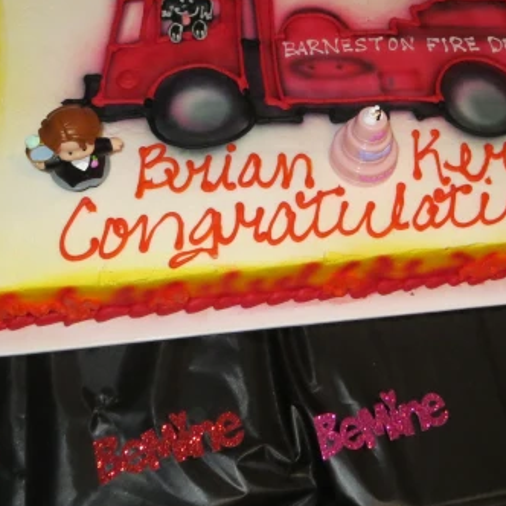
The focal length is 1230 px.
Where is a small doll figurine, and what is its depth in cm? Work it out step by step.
Location: (72, 148)
Endpoints: (41, 125), (107, 172)
Span in the image = sqrt((107 - 41)**2 + (172 - 125)**2) = 81 px
Actual span ~ 5.0 cm
Depth = focal length * actual span / span in the image = 1230 * 5.0 / 81 = 75.9 cm
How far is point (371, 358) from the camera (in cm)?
82.3
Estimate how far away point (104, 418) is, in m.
0.78
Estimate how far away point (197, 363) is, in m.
0.80
